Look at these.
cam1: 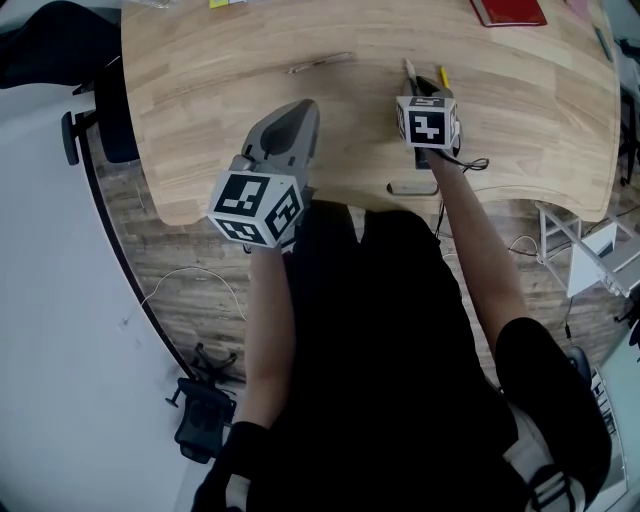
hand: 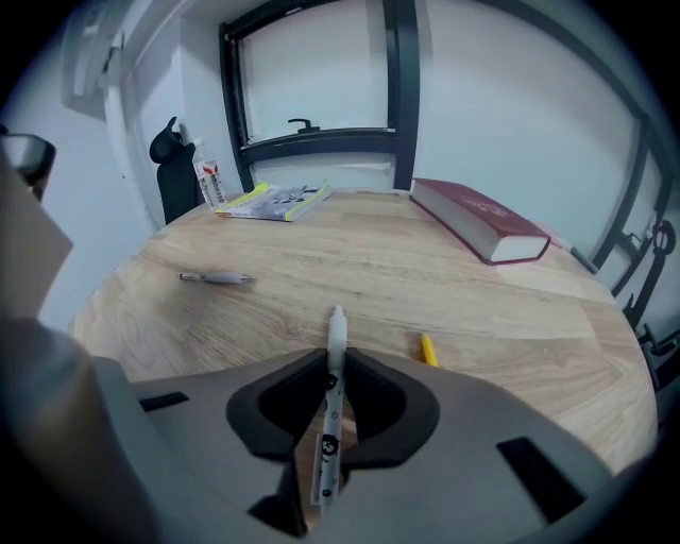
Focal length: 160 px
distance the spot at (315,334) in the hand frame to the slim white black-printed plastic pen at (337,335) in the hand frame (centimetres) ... 2
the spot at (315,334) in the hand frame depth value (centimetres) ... 12
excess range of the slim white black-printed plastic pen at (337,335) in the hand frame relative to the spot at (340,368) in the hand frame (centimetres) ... 2
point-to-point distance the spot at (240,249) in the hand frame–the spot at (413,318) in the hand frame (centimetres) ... 25
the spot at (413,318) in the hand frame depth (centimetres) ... 13
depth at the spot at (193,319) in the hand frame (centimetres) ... 13
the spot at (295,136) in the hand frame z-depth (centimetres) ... 66
